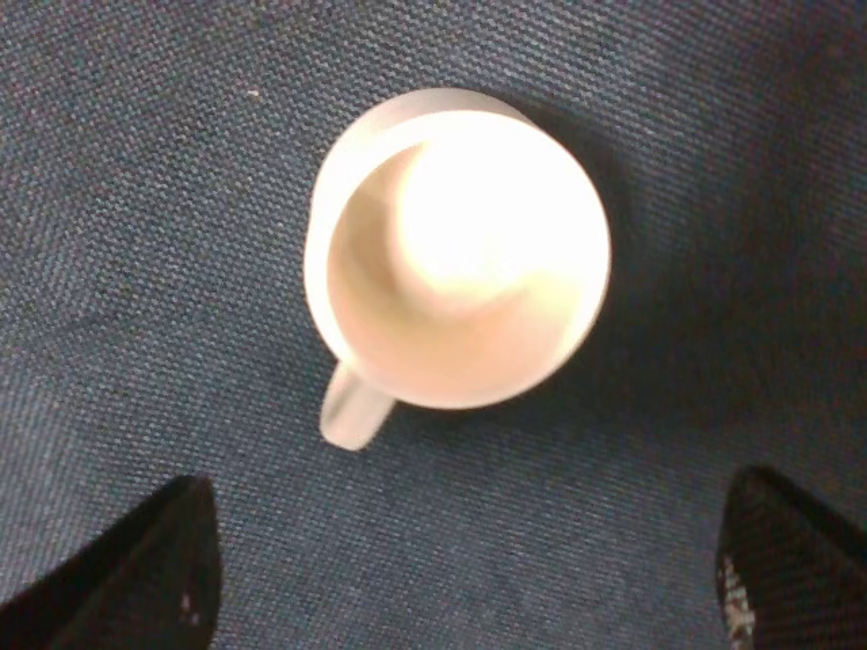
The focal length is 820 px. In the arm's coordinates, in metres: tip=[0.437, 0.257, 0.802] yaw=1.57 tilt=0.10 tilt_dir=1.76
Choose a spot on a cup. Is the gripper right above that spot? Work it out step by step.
Cup: at (458, 249)
Where the gripper would land: (440, 421)
Gap right in the picture ≈ 0.007 m
Gap up in the picture ≈ 0.024 m
Picture right, in the arm's axes = (cos(yaw), sin(yaw)) = (cos(1.57), sin(1.57)) = (0.001, 1.000)
Picture up, in the arm's axes = (-sin(yaw), cos(yaw)) = (-1.000, 0.001)
Move = gap right × picture right + gap up × picture up = 0.007 × (0.001, 1.000) + 0.024 × (-1.000, 0.001) = (-0.024, 0.007) m
Target = tip + move = (0.437, 0.257) + (-0.024, 0.007) = (0.413, 0.264) m
Length of the move = √((-0.024)² + 0.007²) = 0.025 m
Lined up (within 0.02 m)? 0.025 ≥ 0.02, so no
